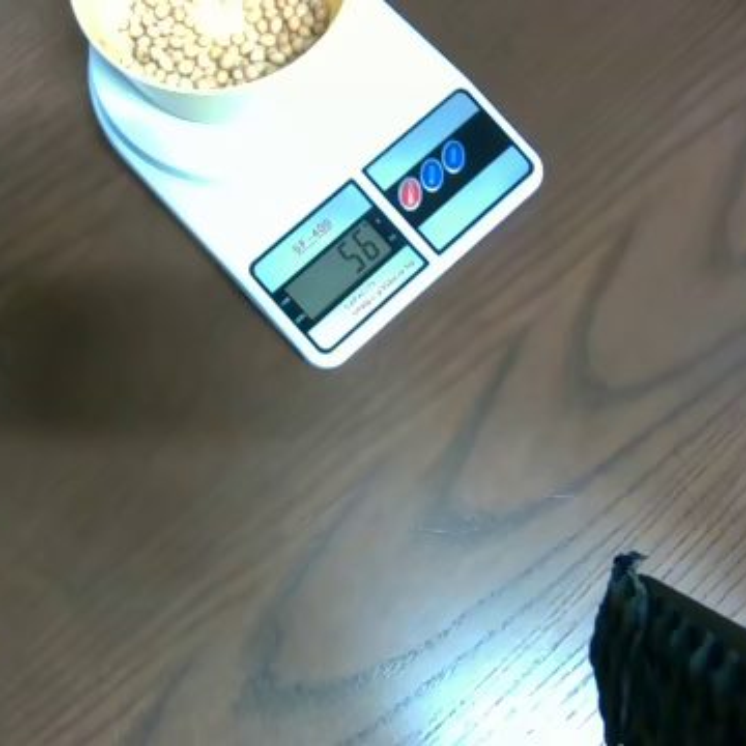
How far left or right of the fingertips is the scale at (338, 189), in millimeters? It's 27 mm to the right.
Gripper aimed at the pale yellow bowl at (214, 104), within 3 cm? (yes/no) No
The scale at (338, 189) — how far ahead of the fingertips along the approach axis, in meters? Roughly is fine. The scale at (338, 189) is 0.26 m ahead.
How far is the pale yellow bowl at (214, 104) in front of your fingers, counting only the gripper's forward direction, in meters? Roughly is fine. Close to 0.23 m.
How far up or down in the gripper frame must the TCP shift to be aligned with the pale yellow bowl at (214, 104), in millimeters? Go 50 mm up.
